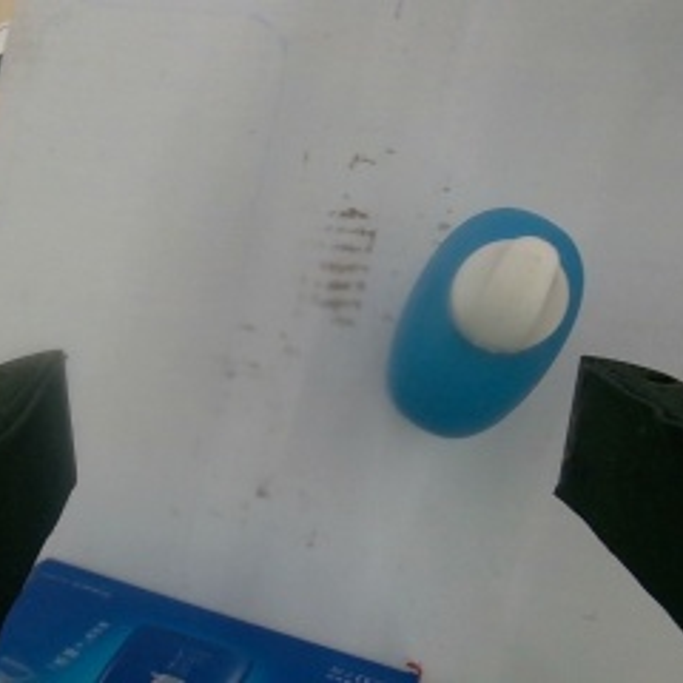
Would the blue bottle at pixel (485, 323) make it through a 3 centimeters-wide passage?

no

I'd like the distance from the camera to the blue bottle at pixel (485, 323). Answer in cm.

18.3 centimeters

